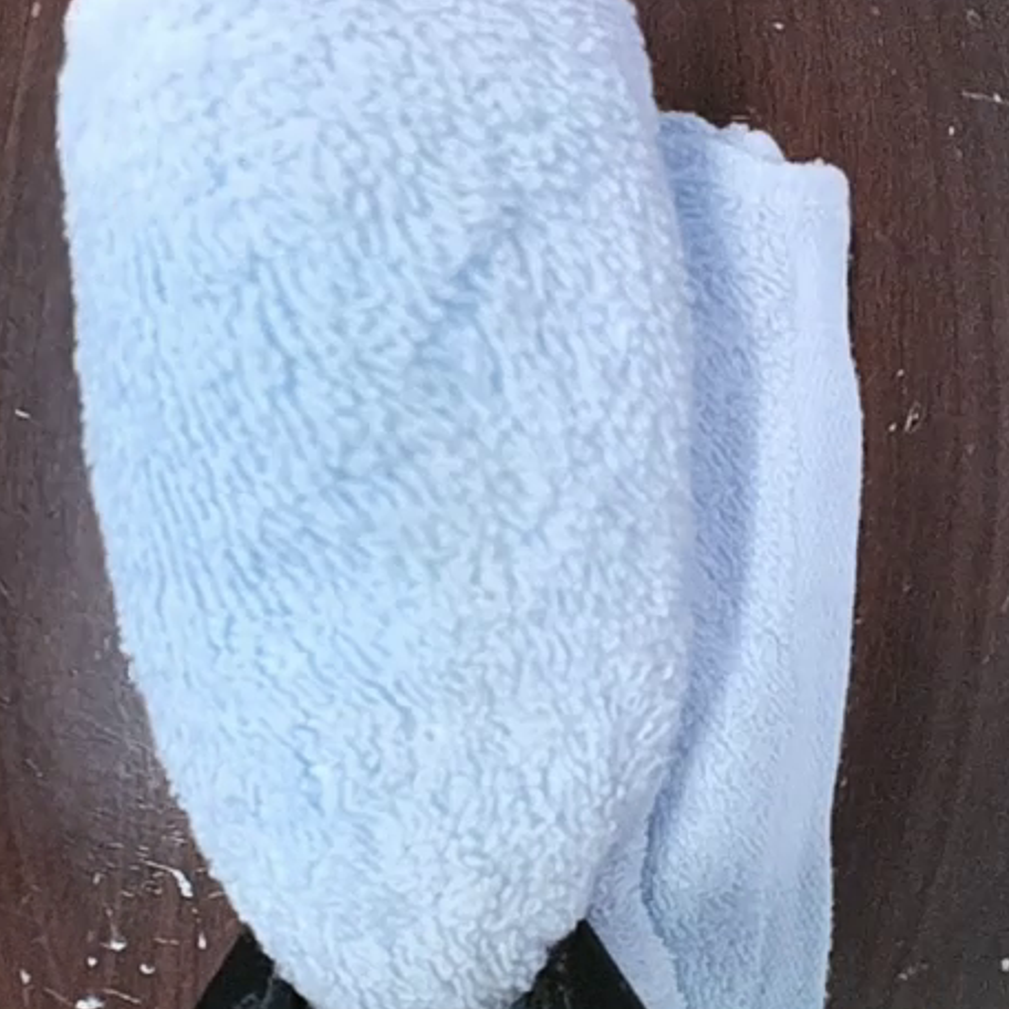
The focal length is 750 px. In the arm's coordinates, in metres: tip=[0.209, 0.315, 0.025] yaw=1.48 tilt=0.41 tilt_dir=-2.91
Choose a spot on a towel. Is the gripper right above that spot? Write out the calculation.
Towel: pixel (467, 372)
Going straight down, the gripper lands at: (434, 848)
Offset right in the image ≈ 0.009 m
Offset up in the image ≈ 0.066 m
Image right, in the arm's axes = (cos(yaw), sin(yaw)) = (cos(1.48), sin(1.48)) = (0.091, 0.996)
Image up, in the arm's axes = (-sin(yaw), cos(yaw)) = (-0.996, 0.091)
Move = offset right · image right + offset up · image up = 0.009 · (0.091, 0.996) + 0.066 · (-0.996, 0.091) = (-0.065, 0.015) m
Goal = tip + move = (0.209, 0.315) + (-0.065, 0.015) = (0.144, 0.330) m
Distance to move = √((-0.065)² + 0.015²) = 0.067 m
Lined up (within 0.02 m)? 0.067 ≥ 0.02, so no
